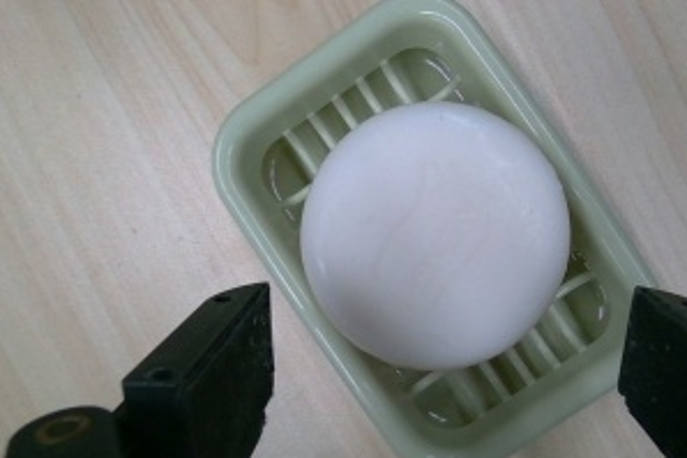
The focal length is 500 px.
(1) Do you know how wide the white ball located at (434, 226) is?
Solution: 2.4 inches
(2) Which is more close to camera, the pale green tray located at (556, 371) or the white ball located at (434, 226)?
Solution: the white ball
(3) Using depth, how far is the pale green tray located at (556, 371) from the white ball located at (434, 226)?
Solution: 2.4 inches
